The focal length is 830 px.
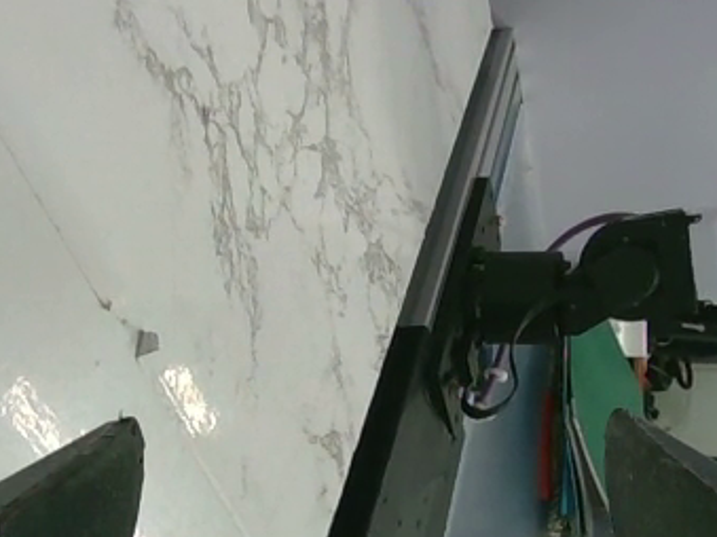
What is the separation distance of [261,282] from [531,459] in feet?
1.958

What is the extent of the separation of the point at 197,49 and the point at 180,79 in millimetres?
15

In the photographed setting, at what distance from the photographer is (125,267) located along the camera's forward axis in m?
0.221

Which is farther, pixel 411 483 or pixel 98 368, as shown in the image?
pixel 411 483

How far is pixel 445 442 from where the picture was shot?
506 mm

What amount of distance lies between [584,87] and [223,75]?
22.79 inches

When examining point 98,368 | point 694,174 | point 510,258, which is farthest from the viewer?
point 694,174

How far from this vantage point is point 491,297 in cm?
52.8

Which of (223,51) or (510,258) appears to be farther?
(510,258)

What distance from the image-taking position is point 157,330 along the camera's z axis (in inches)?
9.22

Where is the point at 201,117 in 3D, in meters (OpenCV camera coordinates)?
(-0.048, -0.046, 0.260)

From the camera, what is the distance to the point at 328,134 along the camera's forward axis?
1.167 ft

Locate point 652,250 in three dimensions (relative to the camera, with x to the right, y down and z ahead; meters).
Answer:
(0.174, -0.010, 0.489)

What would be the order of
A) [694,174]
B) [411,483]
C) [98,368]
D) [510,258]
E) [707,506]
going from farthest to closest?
[694,174], [510,258], [411,483], [98,368], [707,506]

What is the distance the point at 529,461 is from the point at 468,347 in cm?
34.8

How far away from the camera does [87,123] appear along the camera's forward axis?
8.20 inches

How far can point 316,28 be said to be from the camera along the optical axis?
345mm

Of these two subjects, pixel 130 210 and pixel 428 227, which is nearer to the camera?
pixel 130 210

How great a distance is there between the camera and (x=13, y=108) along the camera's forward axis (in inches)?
7.29

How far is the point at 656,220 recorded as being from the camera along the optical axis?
489 millimetres

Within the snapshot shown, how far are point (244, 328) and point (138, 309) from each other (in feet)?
0.200

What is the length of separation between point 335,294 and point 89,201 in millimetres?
163

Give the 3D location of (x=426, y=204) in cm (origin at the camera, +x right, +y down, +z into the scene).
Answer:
(4.0, -3.8, 49.6)
